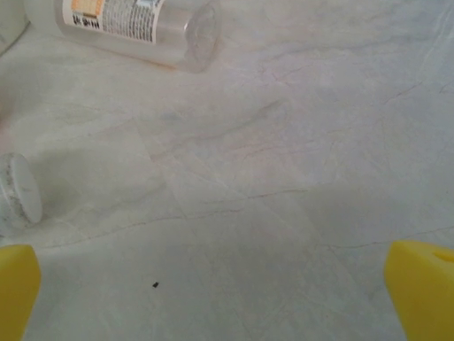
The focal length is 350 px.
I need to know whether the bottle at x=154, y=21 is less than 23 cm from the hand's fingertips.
Yes.
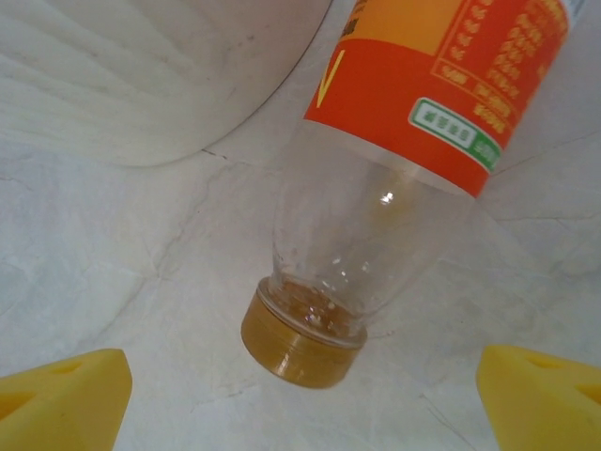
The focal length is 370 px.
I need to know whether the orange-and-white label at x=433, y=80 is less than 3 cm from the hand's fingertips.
No.
